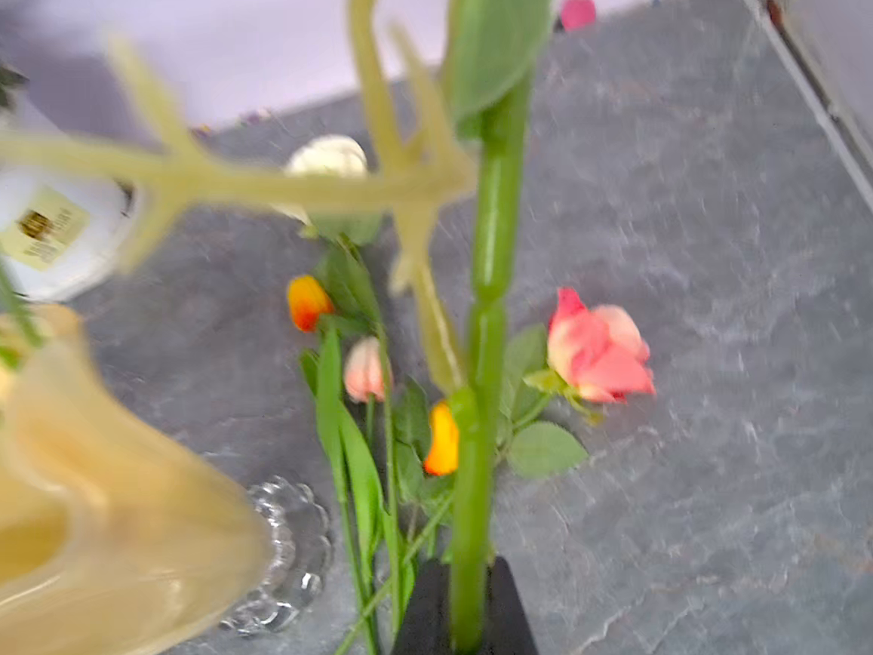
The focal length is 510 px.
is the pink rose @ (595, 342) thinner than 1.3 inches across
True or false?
false

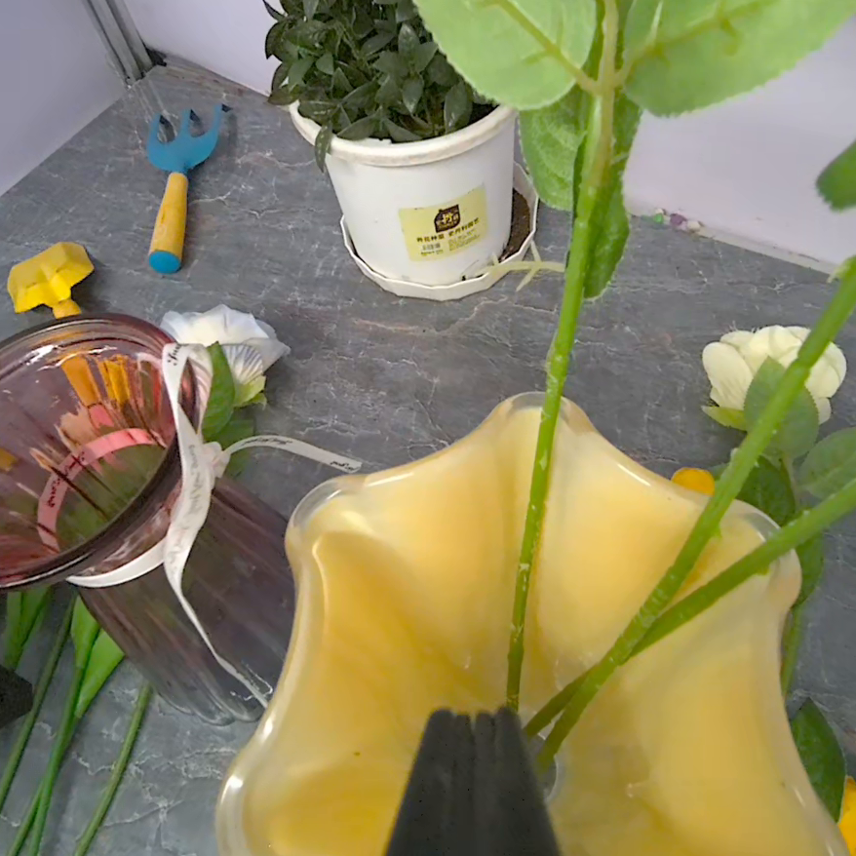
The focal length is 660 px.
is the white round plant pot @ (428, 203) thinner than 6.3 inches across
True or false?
true

